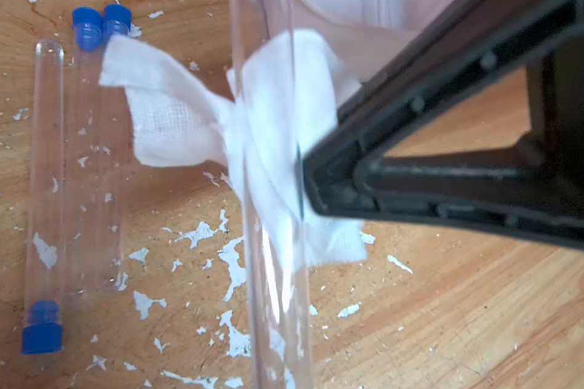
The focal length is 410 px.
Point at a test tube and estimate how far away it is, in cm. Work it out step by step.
Pixel: (46, 179)
Opposite edges: (41, 353), (55, 39)
Span in pixels = √((55 − 41)² + (353 − 39)²) = 314 px
Real span ≈ 16.6 cm
Distance = focal length × real span ÷ span in pixels = 410 × 16.6 ÷ 314 = 21.7 cm
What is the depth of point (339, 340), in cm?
23.7
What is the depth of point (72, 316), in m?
0.199
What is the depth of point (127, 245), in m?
0.219
